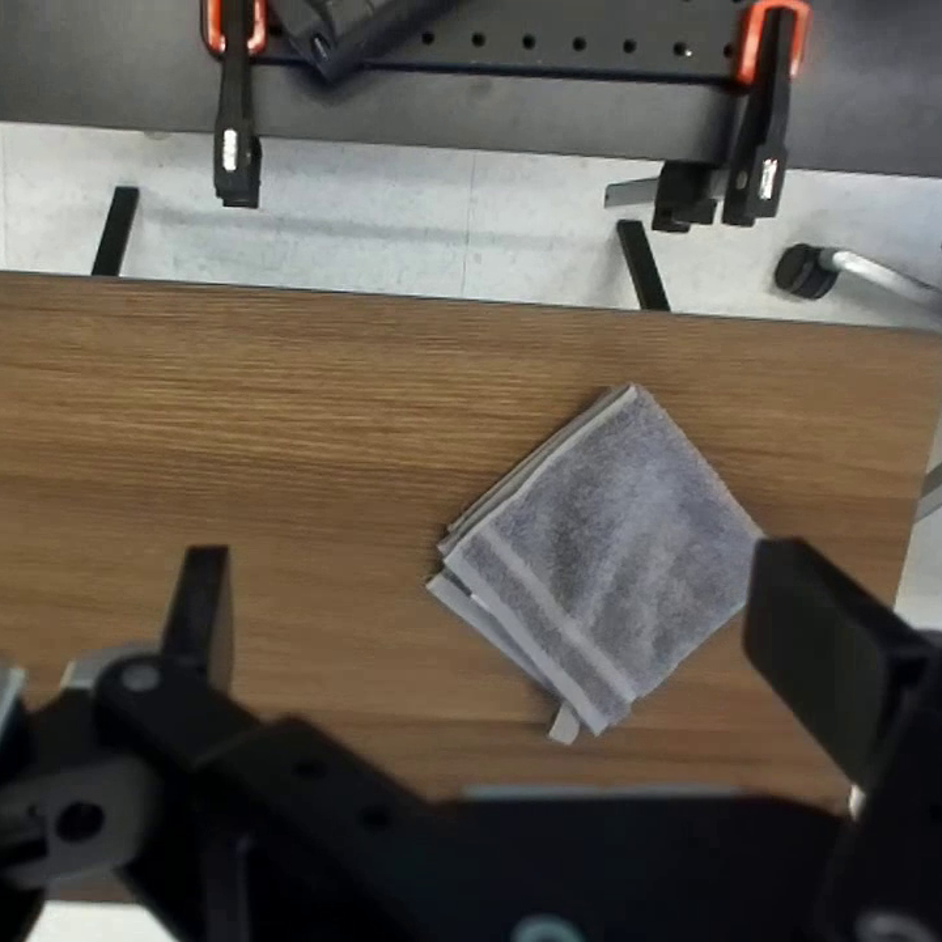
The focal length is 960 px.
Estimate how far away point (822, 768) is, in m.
0.667
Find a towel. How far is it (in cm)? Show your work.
Location: (597, 554)
Opposite edges: (503, 649), (711, 470)
Apparent span = √((711 - 503)² + (649 - 470)²) = 274 px
True span ≈ 17.4 cm
Distance from the camera = focal length × true span / apparent span = 960 × 17.4 / 274 = 61.0 cm
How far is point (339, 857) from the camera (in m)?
0.079
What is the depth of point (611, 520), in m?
0.610
